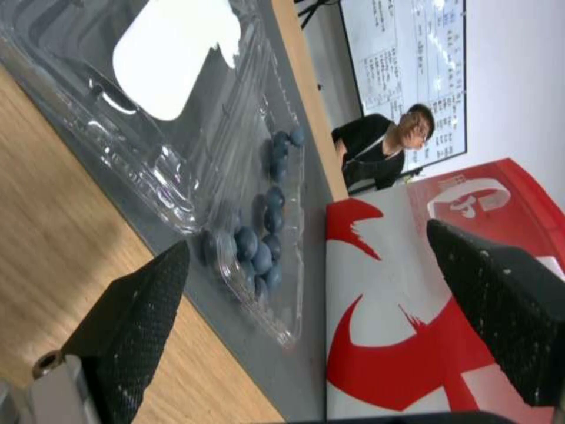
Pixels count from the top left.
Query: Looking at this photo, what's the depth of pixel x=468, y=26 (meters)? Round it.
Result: 2.39 metres
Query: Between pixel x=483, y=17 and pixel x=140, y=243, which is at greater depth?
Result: pixel x=483, y=17
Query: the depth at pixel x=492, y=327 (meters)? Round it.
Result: 0.09 metres
